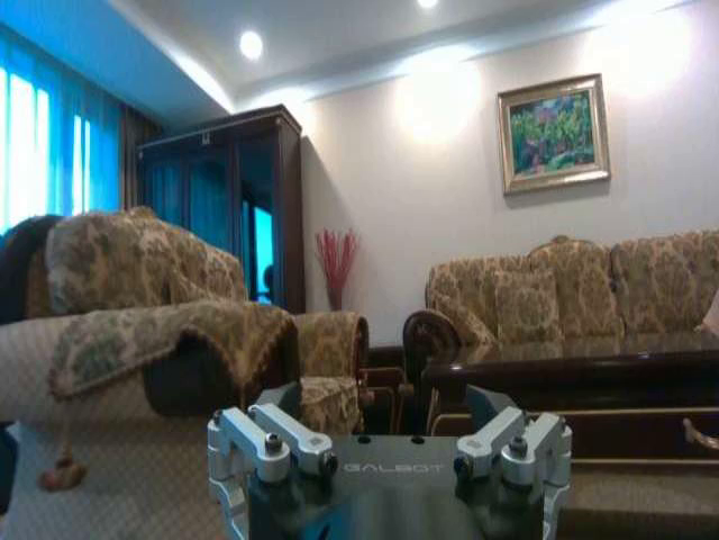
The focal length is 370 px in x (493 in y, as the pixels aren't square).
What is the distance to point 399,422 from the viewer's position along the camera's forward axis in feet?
7.161

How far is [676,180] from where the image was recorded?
2664 millimetres

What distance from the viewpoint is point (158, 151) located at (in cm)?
336.4

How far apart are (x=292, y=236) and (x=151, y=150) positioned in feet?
4.889

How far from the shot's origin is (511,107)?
3.003 meters

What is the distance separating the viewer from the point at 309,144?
348.5 centimetres

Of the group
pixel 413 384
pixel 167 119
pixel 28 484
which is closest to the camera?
pixel 28 484

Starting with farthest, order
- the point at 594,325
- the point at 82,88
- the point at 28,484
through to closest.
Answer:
the point at 82,88 → the point at 594,325 → the point at 28,484

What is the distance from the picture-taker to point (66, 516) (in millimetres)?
1046

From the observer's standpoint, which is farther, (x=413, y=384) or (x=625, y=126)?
(x=625, y=126)

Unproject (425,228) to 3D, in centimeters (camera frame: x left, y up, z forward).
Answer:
(-52.1, 26.2, 311.6)

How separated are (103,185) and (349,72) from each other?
2.370 meters

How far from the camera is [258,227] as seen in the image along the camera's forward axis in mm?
3143

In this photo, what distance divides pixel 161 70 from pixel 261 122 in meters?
0.871

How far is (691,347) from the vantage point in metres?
0.876

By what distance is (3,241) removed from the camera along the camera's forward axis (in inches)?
44.18

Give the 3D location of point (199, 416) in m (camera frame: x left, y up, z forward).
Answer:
(0.398, -0.267, 0.874)

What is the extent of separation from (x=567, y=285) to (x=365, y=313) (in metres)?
1.546

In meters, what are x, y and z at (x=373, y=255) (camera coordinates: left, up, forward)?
(-0.082, 0.092, 3.213)

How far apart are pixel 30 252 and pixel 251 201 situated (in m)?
2.039

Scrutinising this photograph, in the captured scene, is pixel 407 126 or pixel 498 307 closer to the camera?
pixel 498 307

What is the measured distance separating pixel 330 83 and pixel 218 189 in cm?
128.4
